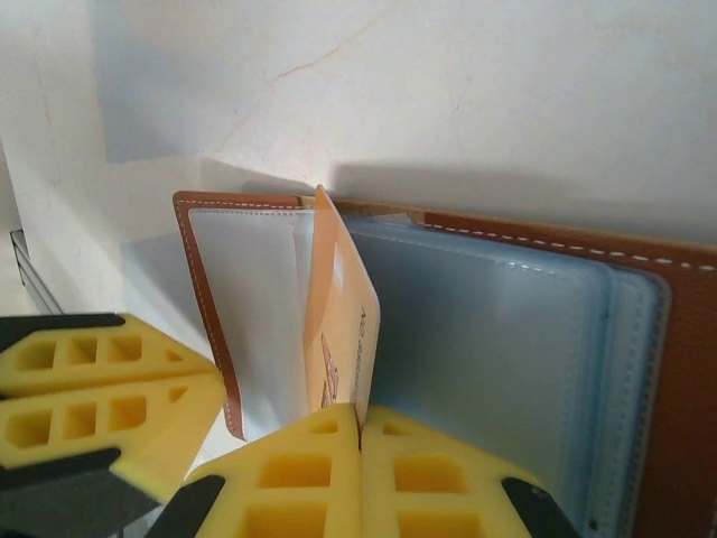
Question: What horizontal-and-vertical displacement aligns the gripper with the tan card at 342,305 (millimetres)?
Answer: That's 4 mm left and 25 mm up.

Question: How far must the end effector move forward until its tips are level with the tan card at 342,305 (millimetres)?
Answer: 9 mm or so.

